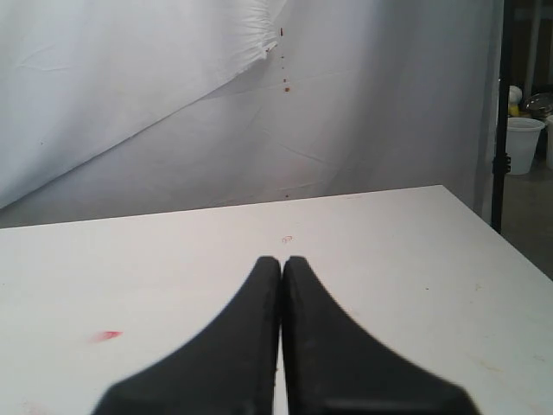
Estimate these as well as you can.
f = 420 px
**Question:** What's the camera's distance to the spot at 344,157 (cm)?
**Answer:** 108.2

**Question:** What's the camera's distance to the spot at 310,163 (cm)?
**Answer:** 107.9

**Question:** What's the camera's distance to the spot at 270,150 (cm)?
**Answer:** 105.8

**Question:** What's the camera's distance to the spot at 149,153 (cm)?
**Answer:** 103.0

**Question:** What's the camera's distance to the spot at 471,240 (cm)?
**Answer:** 57.6

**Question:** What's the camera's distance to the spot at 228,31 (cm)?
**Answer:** 90.9

